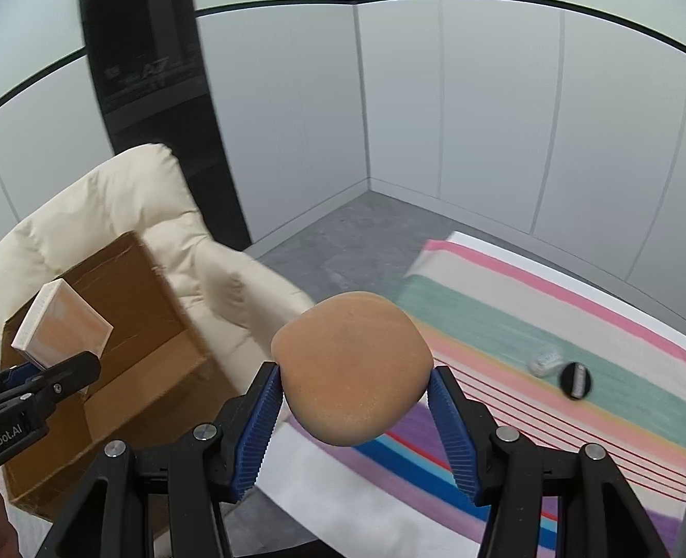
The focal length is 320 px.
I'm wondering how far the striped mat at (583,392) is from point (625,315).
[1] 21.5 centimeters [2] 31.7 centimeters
1
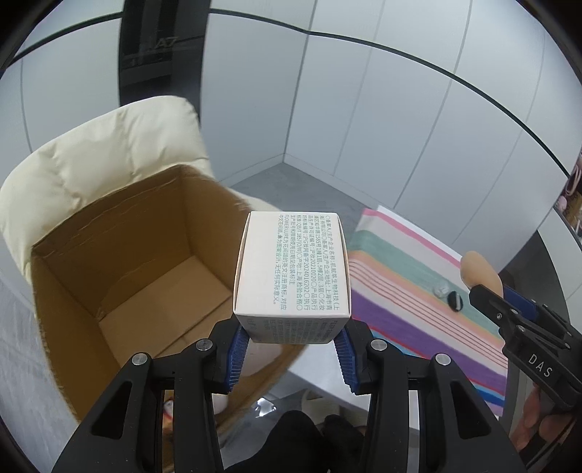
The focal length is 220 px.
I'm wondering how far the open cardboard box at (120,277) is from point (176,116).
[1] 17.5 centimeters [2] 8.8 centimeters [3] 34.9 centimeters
3
